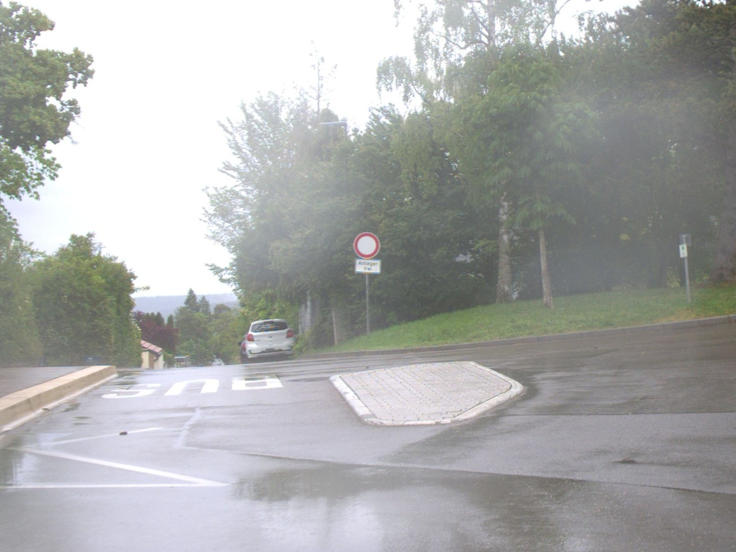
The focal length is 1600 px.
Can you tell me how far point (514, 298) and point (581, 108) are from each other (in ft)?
21.4

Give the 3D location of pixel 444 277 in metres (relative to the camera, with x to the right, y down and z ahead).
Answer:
(1.94, 0.05, 40.68)

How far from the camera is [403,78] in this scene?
37.5m

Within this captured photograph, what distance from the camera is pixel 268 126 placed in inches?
2563

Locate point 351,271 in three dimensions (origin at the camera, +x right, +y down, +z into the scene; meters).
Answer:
(-0.41, -0.10, 40.40)

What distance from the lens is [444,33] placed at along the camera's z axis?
38757mm

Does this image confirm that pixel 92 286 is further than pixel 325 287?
Yes

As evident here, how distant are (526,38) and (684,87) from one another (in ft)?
16.6

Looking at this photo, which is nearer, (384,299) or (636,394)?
(636,394)

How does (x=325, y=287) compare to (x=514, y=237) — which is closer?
(x=514, y=237)

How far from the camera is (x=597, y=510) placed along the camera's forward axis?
9125 millimetres

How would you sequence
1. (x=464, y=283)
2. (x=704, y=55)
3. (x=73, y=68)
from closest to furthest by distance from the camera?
(x=73, y=68)
(x=704, y=55)
(x=464, y=283)

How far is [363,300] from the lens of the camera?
1623 inches

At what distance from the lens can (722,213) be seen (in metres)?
41.2

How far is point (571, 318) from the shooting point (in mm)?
30143

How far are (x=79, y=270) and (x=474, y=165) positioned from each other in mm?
17117

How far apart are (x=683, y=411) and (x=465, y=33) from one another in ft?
85.1

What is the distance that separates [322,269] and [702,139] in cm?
1079

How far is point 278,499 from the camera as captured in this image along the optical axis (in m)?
9.45

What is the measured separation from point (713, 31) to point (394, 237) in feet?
32.1

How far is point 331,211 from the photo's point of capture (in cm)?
4005

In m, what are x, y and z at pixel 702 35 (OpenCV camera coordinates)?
(7.31, -5.23, 34.78)

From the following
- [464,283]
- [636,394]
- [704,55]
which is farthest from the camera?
[464,283]
